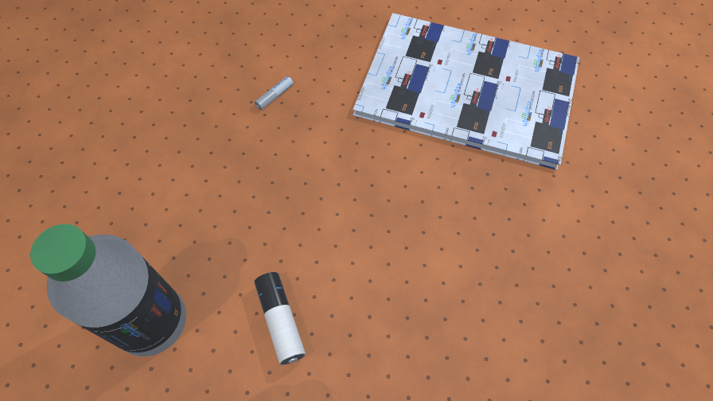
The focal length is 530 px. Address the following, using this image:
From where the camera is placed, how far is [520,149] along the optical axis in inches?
19.52

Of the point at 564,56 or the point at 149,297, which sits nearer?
the point at 149,297

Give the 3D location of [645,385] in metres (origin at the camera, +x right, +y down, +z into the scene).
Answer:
(0.222, 0.142, 0.408)

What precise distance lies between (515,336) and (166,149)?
35.5 centimetres

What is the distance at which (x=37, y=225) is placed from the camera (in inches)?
18.48

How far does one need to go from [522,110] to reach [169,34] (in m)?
0.380

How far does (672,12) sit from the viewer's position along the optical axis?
59.3cm

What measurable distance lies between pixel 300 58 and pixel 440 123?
16.7 centimetres

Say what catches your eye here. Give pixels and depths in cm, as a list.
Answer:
- book (471,90): 52.8 cm
- battery (279,318): 41.0 cm
- bottle (109,290): 32.0 cm

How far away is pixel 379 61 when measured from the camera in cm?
54.5

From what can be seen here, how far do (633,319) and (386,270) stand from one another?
0.204 meters

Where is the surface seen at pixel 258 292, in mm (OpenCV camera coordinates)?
(-79, 74, 426)

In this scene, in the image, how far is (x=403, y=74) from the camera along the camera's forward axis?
0.538 meters

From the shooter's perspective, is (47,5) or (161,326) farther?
(47,5)

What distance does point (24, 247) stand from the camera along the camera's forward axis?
1.507 feet

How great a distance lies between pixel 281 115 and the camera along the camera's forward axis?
1.724 feet

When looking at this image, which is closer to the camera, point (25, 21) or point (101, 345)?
point (101, 345)

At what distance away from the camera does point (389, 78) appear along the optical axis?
535mm
